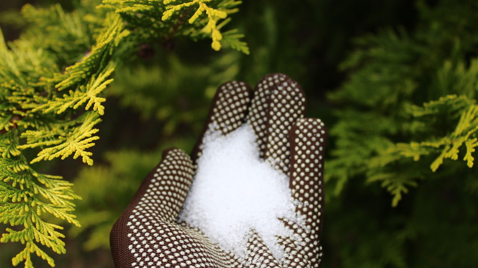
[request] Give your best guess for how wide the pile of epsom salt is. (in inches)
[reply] 2.6 in, roughly.
